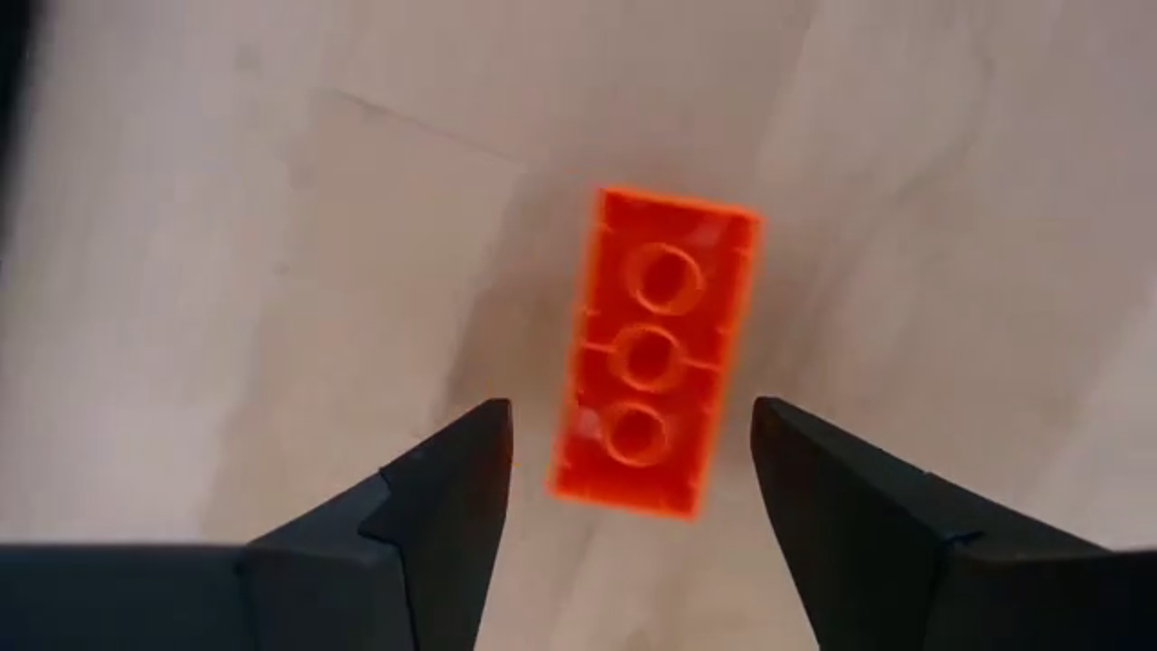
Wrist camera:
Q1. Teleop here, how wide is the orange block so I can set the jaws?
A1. 30 millimeters

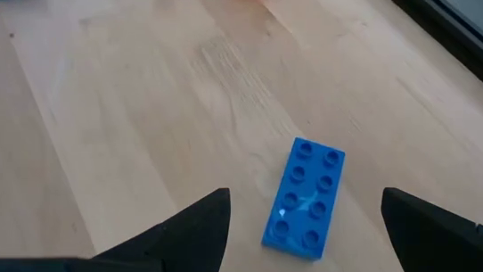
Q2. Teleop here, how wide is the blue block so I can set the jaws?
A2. 31 millimeters

